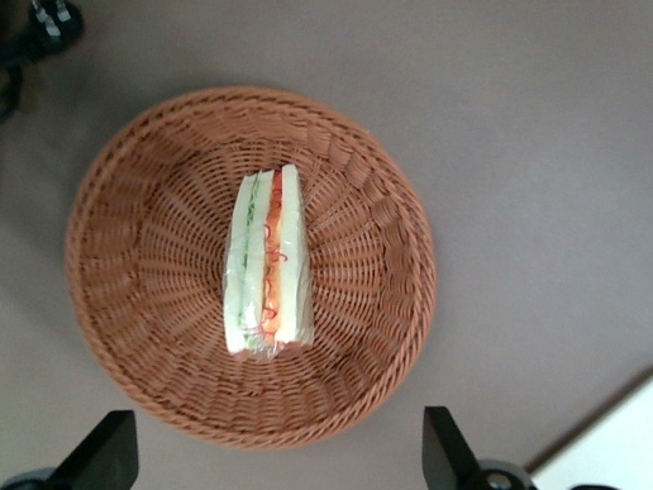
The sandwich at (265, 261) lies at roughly 33.6 cm from the camera.
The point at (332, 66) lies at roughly 39.8 cm from the camera.
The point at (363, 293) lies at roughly 41.8 cm from the camera.
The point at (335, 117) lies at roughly 35.2 cm from the camera.
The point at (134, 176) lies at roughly 39.5 cm from the camera.
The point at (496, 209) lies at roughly 40.9 cm from the camera.
